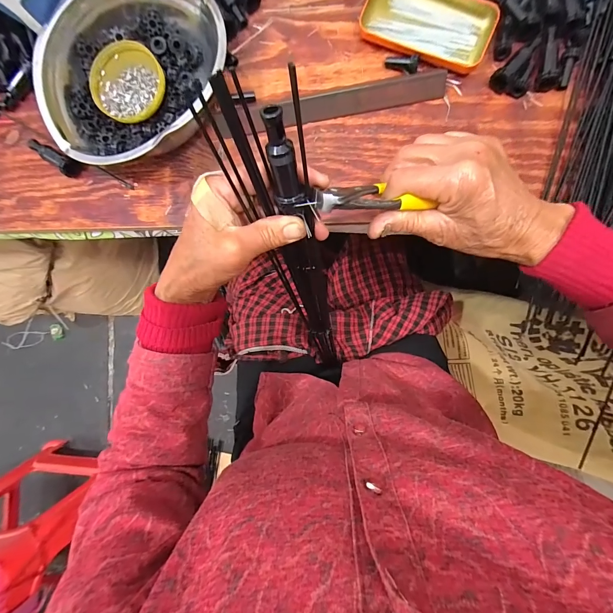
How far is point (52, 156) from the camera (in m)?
0.389
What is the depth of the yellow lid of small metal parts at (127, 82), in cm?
37.3
